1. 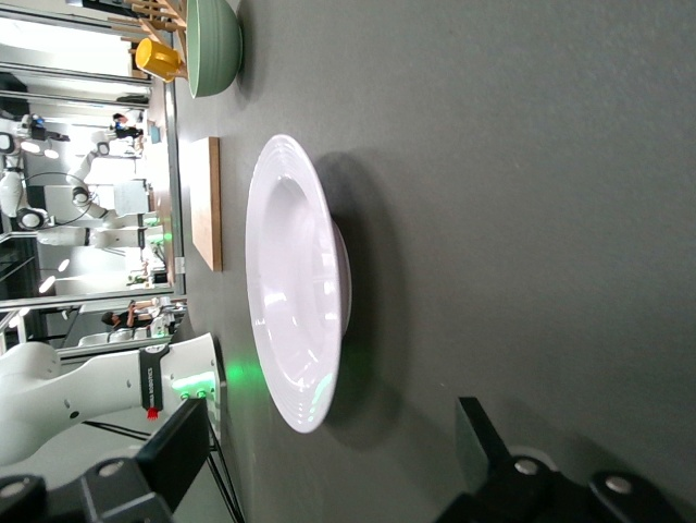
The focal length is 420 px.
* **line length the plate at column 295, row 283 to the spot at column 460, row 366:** 201 mm
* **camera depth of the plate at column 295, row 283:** 367 mm
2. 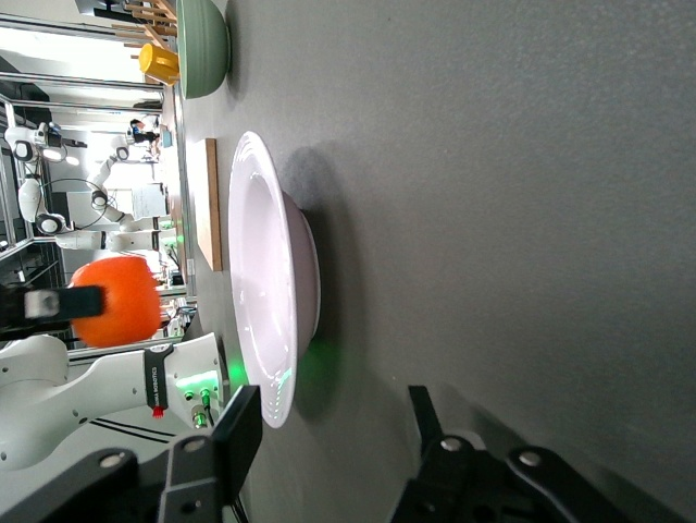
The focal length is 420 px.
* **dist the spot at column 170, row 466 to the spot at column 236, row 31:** 508 mm
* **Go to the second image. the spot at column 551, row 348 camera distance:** 119 mm
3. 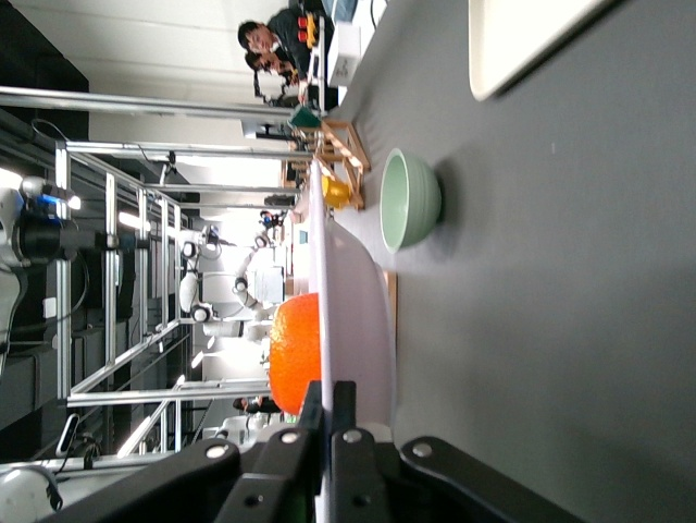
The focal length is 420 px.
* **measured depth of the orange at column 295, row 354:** 196 mm
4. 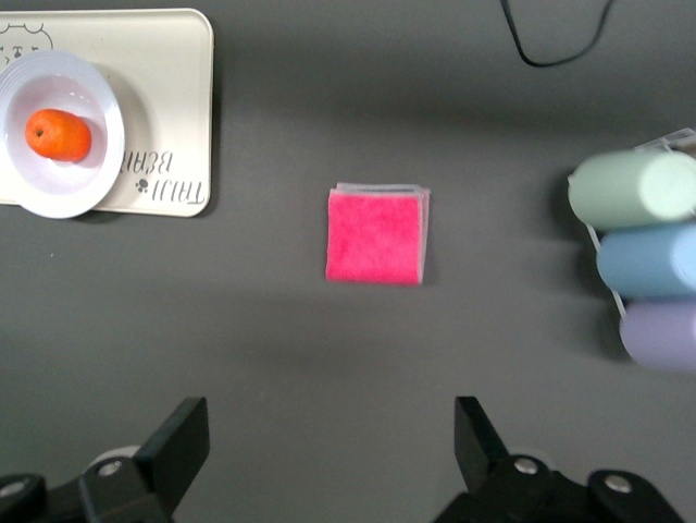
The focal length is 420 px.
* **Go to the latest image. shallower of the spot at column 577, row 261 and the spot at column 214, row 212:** the spot at column 577, row 261
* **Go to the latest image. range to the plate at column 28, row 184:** 588 mm
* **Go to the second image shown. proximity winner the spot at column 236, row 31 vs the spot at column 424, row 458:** the spot at column 424, row 458
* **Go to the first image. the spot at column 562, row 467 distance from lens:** 146 mm
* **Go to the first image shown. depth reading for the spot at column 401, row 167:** 227 mm
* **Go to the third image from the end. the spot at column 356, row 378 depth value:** 243 mm
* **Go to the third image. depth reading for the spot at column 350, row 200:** 1025 mm
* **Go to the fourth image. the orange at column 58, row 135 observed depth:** 540 mm
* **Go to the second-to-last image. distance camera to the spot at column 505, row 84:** 389 mm
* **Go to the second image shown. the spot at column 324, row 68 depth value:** 256 mm
